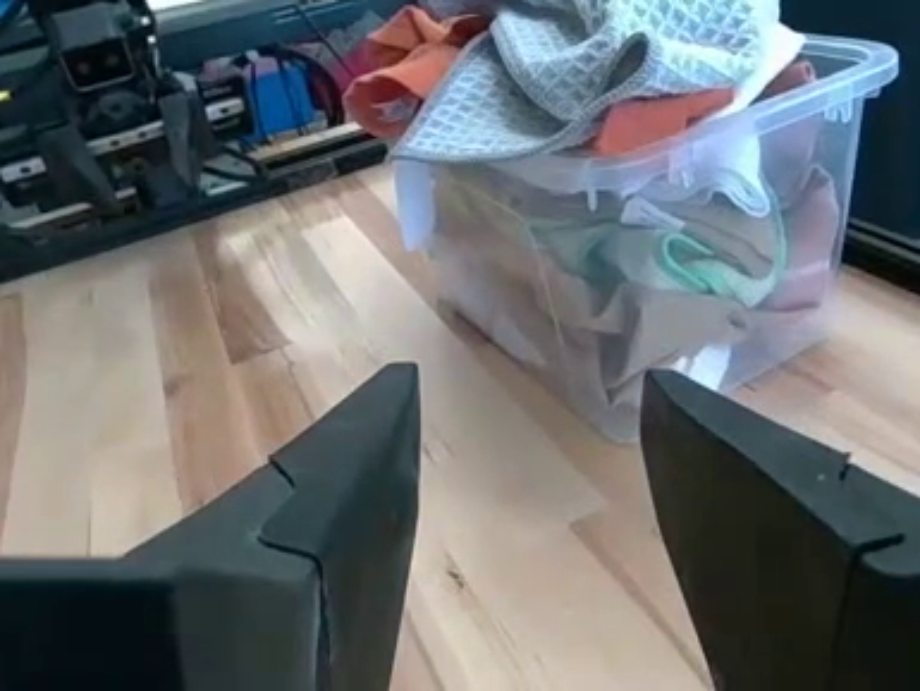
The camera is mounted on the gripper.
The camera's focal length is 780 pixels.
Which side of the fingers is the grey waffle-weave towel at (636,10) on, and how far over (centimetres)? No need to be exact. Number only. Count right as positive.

6

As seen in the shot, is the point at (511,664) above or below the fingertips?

below

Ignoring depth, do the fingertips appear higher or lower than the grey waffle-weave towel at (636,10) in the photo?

lower

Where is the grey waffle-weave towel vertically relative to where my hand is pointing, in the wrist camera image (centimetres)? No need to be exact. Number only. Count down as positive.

-4

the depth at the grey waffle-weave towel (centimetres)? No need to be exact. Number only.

29

